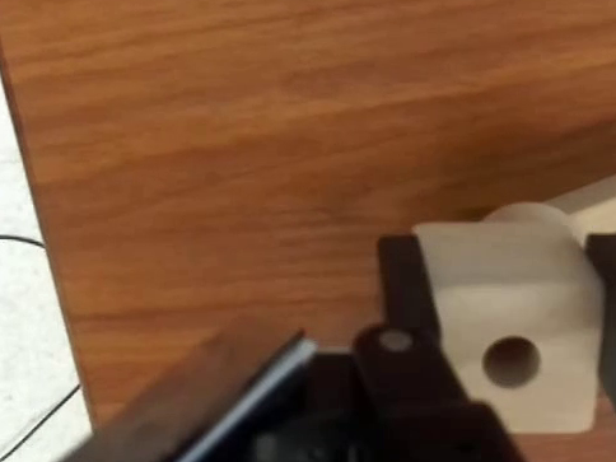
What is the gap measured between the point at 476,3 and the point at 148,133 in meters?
0.085

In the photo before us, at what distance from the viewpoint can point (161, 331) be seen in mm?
246

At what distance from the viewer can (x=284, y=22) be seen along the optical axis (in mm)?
216

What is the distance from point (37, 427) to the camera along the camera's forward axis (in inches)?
44.68

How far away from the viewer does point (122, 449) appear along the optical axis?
0.340 ft

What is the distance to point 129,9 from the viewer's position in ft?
0.722

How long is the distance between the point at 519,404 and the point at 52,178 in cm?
13.1

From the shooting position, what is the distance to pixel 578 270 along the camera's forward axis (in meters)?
0.161

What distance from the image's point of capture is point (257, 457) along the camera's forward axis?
0.375 feet

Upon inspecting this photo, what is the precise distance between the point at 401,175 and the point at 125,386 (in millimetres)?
94

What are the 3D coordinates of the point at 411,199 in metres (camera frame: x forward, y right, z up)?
(0.227, 0.025, 0.008)

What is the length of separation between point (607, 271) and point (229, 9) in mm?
109

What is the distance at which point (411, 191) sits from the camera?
0.741 ft

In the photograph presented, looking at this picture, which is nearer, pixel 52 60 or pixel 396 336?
pixel 396 336

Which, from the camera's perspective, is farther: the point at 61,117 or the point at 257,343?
the point at 61,117

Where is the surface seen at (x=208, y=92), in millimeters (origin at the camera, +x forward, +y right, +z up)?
(224, -24, 33)

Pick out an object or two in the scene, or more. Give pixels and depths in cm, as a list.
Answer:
- cube [514, 297]: 15.7 cm

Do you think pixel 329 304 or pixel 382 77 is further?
pixel 329 304
